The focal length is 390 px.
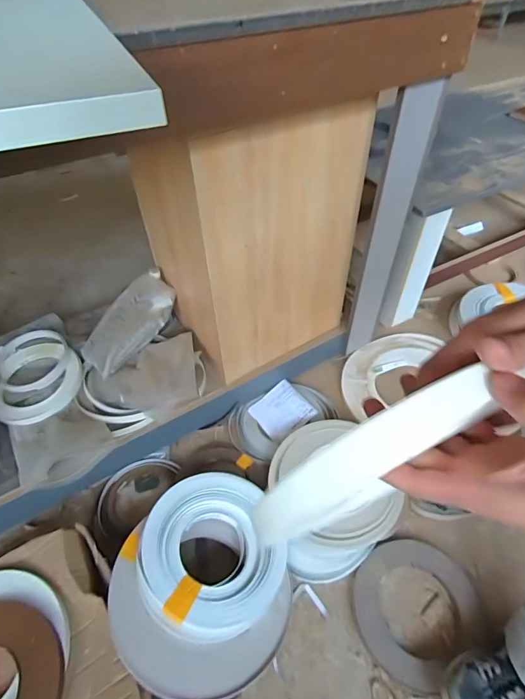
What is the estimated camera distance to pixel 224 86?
515mm

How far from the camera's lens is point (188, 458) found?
1.028 metres

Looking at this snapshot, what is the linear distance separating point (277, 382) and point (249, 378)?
0.111m

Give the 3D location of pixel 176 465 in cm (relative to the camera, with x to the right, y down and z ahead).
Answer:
(-22.6, 30.6, 103.2)

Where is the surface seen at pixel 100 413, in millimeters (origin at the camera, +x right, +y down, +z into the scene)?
(-392, 153, 949)

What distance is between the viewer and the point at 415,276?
124.0 centimetres

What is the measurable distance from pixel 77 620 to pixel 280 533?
0.420 metres

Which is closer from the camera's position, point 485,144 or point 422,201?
point 422,201

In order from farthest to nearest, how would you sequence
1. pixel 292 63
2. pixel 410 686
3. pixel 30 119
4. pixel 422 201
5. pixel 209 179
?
pixel 422 201 → pixel 410 686 → pixel 209 179 → pixel 292 63 → pixel 30 119

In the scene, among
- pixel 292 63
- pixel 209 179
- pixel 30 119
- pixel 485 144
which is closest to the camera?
pixel 30 119

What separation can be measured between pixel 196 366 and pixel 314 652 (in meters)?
0.659

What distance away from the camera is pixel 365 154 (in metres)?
0.816

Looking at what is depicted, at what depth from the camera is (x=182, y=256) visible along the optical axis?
105.6cm

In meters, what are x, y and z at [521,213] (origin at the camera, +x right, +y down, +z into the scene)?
(1.145, -0.603, 1.695)

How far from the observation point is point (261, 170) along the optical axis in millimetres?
686

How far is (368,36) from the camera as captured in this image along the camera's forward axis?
1.867 feet

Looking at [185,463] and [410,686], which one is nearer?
[410,686]

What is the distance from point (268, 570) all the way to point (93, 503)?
46.6cm

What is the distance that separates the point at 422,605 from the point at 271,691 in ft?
1.115

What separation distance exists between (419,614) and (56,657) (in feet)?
2.264

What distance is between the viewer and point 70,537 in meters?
0.807

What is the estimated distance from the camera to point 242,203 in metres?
0.687

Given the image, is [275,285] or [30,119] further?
[275,285]
